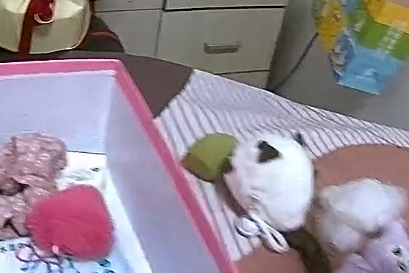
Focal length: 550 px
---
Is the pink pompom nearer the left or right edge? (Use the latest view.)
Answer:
left
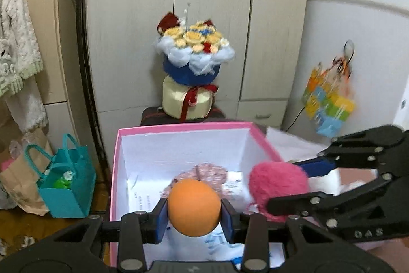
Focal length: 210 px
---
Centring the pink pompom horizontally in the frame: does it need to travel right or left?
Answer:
left
